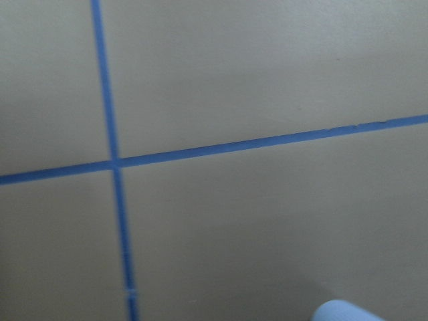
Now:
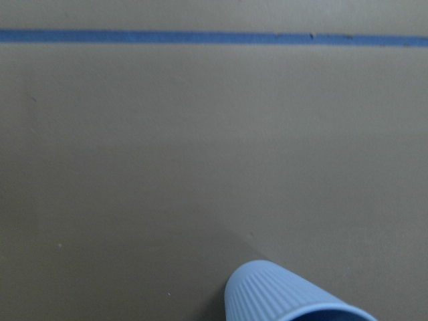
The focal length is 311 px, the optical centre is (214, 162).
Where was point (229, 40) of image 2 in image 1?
[295, 139]
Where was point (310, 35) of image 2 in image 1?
[354, 126]
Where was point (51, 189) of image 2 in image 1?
[184, 262]
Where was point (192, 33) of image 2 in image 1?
[268, 138]
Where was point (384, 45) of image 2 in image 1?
[411, 124]
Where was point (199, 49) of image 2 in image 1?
[274, 149]
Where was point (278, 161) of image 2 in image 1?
[341, 223]
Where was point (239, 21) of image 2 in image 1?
[301, 124]
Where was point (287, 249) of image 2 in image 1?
[356, 288]
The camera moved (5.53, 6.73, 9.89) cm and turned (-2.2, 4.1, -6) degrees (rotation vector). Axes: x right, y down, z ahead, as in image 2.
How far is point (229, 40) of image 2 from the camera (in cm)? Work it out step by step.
In image 1: (295, 139)
Lens distortion: small
Without the rotation = (295, 139) rotated by (2.2, -4.1, 6) degrees = (274, 135)
Parallax in y = 135 - 40 = 95 px
Pixels from centre = 135 - 162 = -27 px
Depth = (focal length · move down - pixels from centre · move ahead) / parallax = (311 · 6.73 - (-27) · 9.89) / 95 = (2093.03 - (-267.03)) / 95 = 2360.06 / 95 = 24.8 cm
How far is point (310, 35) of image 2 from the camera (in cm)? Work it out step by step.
In image 1: (354, 126)
Lens distortion: small
Without the rotation = (354, 126) rotated by (2.2, -4.1, 6) degrees = (332, 128)
Parallax in y = 128 - 35 = 93 px
Pixels from centre = 128 - 162 = -34 px
Depth = (focal length · move down - pixels from centre · move ahead) / parallax = (311 · 6.73 - (-34) · 9.89) / 93 = (2093.03 - (-336.26)) / 93 = 2429.29 / 93 = 26.1 cm
